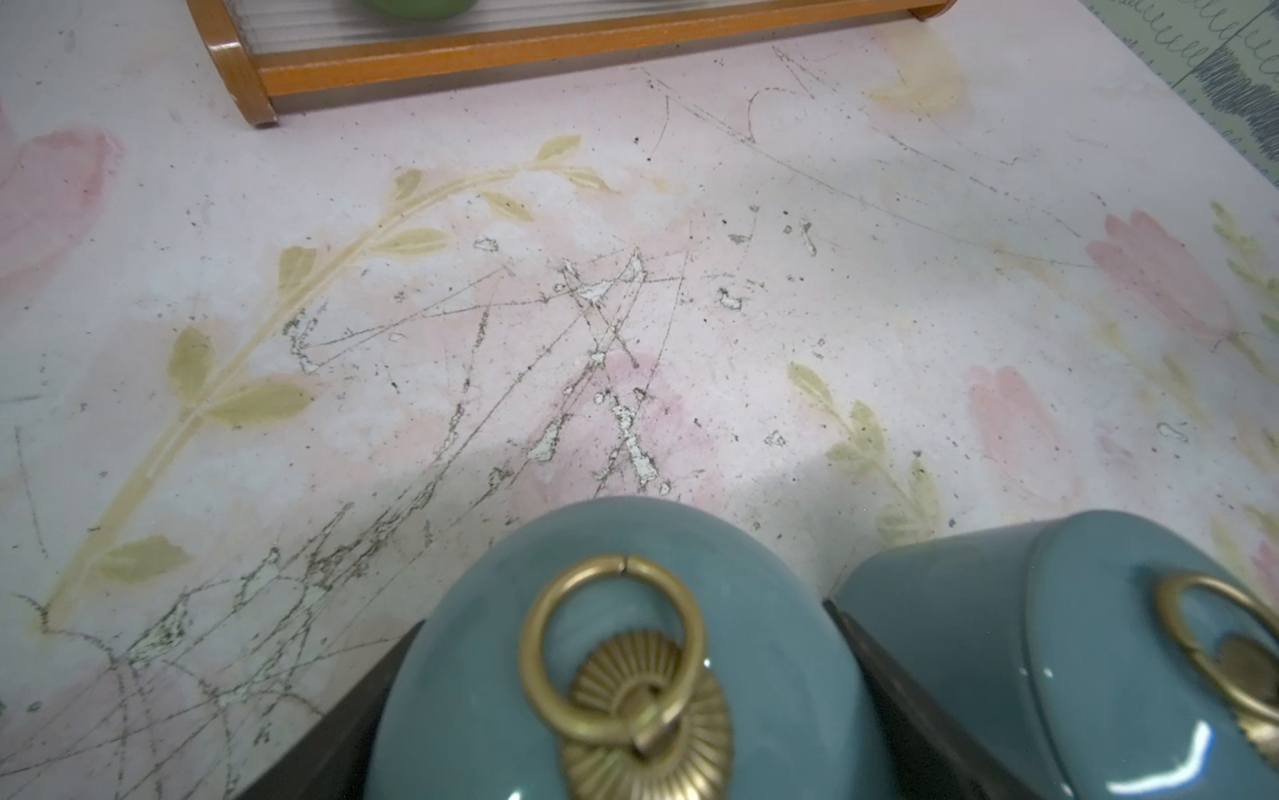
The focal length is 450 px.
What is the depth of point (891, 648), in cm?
12.5
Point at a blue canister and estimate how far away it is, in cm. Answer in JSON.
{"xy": [548, 698], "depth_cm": 5.6}
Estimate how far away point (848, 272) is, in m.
0.235
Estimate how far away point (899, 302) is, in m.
0.234
